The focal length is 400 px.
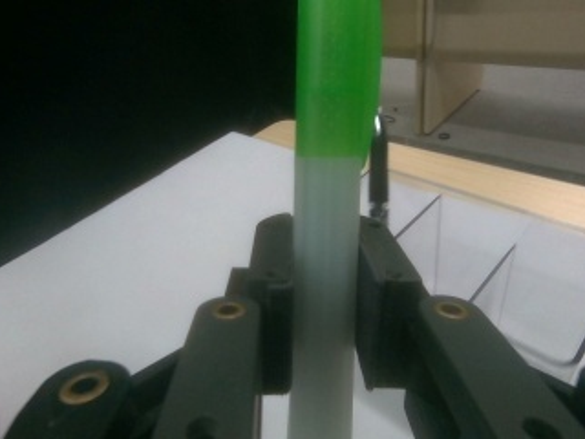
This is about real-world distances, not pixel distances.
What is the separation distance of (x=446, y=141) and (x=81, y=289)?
1.69m

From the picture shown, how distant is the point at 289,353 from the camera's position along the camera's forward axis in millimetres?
79

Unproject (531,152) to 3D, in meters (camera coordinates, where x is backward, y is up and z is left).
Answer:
(-1.580, 0.263, -0.939)

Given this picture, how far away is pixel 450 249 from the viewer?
0.738 ft

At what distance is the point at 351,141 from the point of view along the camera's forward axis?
0.08m

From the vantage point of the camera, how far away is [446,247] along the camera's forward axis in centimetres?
22.6

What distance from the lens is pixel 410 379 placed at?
7.3cm

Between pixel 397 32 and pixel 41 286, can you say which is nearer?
pixel 41 286

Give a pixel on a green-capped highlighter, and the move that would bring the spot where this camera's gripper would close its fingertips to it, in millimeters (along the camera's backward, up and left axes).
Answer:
(328, 227), offset (31, 5, -1)

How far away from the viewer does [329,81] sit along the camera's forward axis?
2.99 inches

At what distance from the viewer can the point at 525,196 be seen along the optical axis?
38.4 cm

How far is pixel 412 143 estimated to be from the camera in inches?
70.09

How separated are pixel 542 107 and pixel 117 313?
2085 mm

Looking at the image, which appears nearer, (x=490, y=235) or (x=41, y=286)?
(x=490, y=235)

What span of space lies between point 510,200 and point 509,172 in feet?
0.17

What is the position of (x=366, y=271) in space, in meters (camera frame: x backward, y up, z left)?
(-0.079, -0.010, -0.015)

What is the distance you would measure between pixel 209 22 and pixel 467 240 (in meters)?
1.03

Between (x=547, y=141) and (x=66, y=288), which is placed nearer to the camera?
(x=66, y=288)
